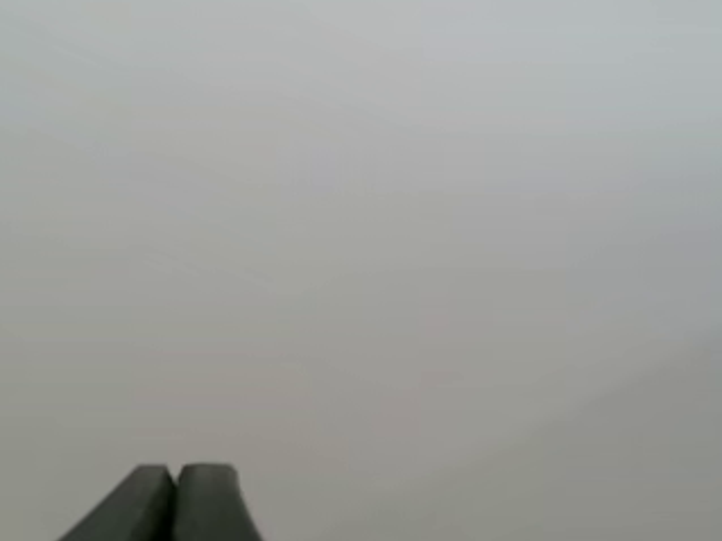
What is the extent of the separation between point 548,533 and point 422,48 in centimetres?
30.3

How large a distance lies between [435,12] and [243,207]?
0.546 feet

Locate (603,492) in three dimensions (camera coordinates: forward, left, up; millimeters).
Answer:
(541, -144, -133)

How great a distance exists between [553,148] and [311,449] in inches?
9.24

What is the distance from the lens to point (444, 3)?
538 mm

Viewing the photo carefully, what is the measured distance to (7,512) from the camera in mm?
547

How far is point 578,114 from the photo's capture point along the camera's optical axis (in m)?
0.54

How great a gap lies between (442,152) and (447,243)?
0.06 m

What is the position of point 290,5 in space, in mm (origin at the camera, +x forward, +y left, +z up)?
(539, 44, 164)

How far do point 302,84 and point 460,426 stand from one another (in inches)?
9.06

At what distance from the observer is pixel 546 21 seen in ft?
1.76

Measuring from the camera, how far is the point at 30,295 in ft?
1.78

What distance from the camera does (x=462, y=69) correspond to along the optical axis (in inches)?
21.18

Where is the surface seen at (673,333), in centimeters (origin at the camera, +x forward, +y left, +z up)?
(53.8, -18.4, -3.8)

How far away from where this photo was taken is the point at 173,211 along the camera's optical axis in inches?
21.23

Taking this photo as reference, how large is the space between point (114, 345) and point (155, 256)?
0.06m

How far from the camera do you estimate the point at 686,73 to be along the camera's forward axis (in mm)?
536

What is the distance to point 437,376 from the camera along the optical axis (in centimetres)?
54.1
